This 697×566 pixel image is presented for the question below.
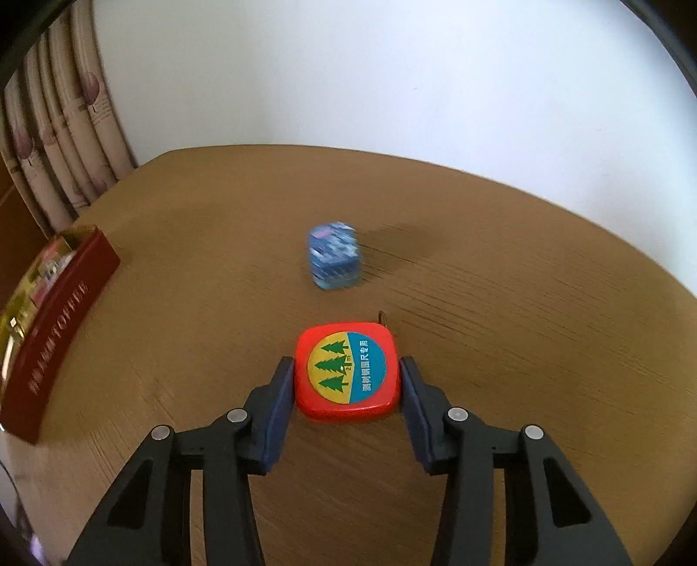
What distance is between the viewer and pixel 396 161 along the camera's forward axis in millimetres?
282

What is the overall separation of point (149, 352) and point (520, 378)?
232 mm

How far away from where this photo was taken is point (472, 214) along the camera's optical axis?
0.21m

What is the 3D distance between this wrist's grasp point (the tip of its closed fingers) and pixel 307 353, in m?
0.03

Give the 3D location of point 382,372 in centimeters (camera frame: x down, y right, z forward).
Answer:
(3.0, 1.4, 10.4)

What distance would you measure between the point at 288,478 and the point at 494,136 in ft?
1.07

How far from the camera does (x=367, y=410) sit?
0.10 m

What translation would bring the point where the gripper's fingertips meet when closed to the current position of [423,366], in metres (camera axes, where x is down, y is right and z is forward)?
(0.000, 0.039, 0.004)

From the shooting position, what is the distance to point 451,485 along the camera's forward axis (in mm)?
52

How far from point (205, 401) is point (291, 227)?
0.480 ft

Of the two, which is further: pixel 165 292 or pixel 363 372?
pixel 165 292

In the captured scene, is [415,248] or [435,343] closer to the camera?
[435,343]

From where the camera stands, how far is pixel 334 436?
0.375 feet

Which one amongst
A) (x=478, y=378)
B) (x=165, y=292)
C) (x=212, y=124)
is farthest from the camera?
(x=212, y=124)

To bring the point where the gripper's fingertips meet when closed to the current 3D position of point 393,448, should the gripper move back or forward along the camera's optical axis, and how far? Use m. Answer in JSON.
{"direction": "back", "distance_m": 0.021}

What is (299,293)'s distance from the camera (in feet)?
0.55

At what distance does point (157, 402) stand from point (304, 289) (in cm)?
12.0

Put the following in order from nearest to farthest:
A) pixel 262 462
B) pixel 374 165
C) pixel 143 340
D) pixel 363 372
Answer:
pixel 262 462 → pixel 363 372 → pixel 143 340 → pixel 374 165

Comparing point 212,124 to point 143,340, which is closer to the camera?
point 143,340

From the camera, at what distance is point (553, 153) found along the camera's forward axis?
0.19 m

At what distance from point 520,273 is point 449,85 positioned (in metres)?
0.20

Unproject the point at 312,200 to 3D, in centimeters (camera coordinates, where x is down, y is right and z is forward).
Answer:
(-8.9, -3.2, 23.8)

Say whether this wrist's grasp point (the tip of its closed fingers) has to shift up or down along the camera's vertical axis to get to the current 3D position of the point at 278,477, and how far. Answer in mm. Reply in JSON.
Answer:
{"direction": "down", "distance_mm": 47}

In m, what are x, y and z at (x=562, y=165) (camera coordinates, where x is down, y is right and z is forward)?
(-0.138, 0.225, 0.189)

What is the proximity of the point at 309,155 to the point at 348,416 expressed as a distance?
1.042 ft

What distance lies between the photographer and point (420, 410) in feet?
0.27

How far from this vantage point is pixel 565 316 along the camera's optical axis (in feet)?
0.47
